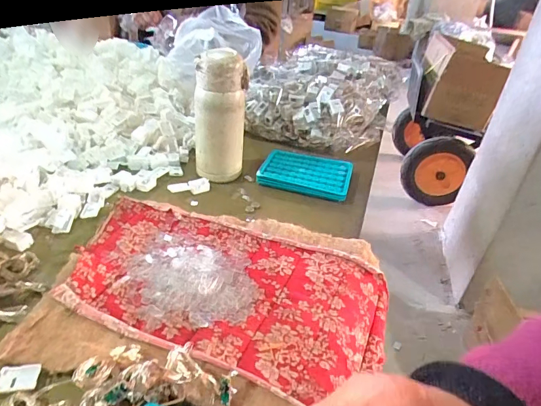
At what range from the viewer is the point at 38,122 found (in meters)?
0.585

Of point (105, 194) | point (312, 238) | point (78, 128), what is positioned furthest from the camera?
point (78, 128)

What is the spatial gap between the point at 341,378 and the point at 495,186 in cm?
106.3

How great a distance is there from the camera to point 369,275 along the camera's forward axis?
43.5 cm

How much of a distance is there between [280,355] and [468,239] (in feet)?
3.819

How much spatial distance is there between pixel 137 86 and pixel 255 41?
0.230 meters

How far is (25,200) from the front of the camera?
460mm

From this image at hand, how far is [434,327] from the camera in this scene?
4.093 feet

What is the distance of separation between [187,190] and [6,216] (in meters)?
0.209

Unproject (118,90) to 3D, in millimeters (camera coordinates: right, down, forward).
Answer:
(-248, -184, 642)

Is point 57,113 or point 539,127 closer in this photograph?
point 57,113

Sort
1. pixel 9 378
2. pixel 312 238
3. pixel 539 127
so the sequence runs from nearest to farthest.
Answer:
pixel 9 378 < pixel 312 238 < pixel 539 127

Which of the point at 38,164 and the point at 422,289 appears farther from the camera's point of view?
the point at 422,289

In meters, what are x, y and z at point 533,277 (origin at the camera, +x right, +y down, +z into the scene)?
(0.772, 0.220, 1.153)

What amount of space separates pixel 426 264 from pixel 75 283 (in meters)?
1.398

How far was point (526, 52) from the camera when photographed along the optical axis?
3.701 ft

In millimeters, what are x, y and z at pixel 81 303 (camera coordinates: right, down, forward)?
(-170, 90, 354)

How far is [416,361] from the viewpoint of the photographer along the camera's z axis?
45.32 inches

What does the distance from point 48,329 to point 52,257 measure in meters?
0.112

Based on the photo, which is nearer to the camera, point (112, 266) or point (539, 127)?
point (112, 266)

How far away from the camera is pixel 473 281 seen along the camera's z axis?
4.027 feet

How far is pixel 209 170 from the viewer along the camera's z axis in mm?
565

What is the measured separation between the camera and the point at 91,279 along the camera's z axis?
0.380 m
